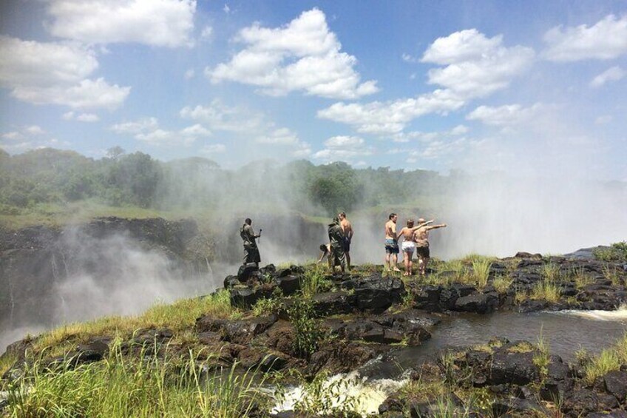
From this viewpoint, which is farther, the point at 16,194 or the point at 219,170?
the point at 219,170

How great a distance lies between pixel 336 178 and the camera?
51406mm

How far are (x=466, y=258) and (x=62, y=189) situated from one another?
32339 millimetres

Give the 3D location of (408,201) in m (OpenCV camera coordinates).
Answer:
(12.80, -1.00, 55.72)

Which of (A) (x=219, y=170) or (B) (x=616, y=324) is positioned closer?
(B) (x=616, y=324)

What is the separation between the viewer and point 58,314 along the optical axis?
26.3m

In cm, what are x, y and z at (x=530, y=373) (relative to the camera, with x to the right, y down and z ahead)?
(334, 254, 637)

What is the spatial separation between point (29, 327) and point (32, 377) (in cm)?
2554

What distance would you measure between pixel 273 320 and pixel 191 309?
2817 mm

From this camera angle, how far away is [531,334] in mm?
9328

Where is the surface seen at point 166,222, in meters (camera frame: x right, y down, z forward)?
(-12.36, 1.12, 34.84)

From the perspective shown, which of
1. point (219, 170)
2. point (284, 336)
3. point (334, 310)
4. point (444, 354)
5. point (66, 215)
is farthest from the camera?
point (219, 170)

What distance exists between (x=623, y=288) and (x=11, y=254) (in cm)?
3198

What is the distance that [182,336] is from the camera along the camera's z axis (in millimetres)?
9727

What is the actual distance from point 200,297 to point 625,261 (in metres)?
16.7

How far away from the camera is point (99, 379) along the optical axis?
443 cm

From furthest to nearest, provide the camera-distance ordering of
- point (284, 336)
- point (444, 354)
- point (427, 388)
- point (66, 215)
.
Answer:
point (66, 215) > point (284, 336) > point (444, 354) > point (427, 388)

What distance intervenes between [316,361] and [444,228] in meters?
44.6

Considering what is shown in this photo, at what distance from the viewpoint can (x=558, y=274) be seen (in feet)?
45.4

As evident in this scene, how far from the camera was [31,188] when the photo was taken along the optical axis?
109 feet

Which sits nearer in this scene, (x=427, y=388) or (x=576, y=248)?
(x=427, y=388)

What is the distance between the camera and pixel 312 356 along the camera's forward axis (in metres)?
8.27

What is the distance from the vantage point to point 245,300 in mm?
11398
